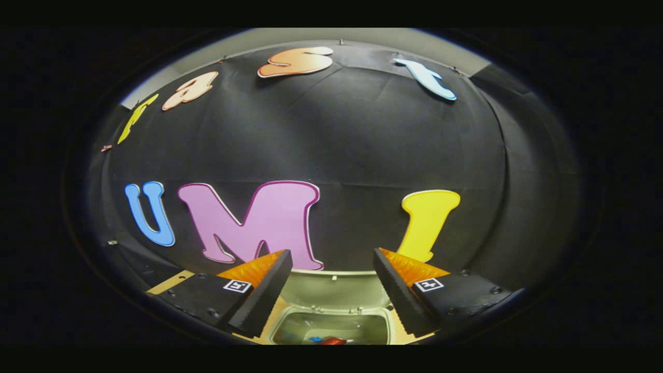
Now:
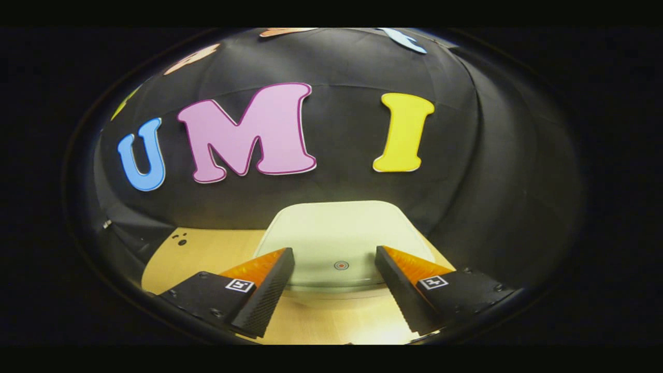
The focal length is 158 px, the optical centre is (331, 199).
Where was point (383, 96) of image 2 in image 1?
[404, 200]
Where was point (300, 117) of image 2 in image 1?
[307, 229]
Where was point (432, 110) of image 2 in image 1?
[457, 203]
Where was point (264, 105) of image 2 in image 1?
[267, 208]
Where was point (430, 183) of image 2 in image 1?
hidden
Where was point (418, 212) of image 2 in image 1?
hidden
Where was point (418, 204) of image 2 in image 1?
hidden
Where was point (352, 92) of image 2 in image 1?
[369, 197]
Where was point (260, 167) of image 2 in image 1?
hidden
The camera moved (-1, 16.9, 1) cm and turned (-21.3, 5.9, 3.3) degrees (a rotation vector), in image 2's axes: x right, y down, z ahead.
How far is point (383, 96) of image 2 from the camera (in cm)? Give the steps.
Match in image 1: (404, 200)
Lens distortion: too large to triangulate
Depth: about 29.3 cm
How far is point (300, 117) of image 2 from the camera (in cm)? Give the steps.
Match in image 1: (307, 229)
Lens distortion: too large to triangulate
Depth: about 31.4 cm
